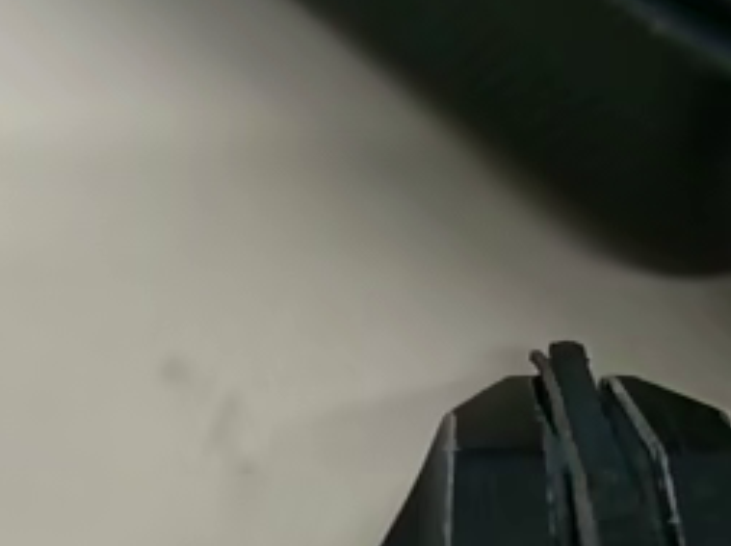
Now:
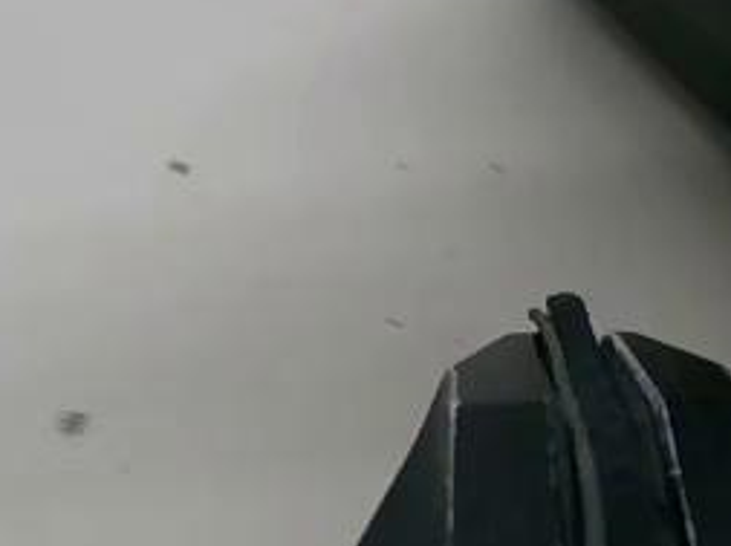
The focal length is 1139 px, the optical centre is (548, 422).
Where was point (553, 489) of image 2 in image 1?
on the gripper
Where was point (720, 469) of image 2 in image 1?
on the gripper
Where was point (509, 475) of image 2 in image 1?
on the gripper
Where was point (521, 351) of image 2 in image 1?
on the gripper
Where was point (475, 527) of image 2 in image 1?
on the gripper
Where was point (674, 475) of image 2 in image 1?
on the gripper
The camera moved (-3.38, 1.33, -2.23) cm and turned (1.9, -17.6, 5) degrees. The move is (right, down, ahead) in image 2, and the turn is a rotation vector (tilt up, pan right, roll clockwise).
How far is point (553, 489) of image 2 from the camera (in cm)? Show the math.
In image 1: it moves with the camera, so can't triangulate
Depth ≈ 6.6 cm
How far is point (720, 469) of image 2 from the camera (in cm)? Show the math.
In image 1: it moves with the camera, so can't triangulate
Depth ≈ 6.8 cm
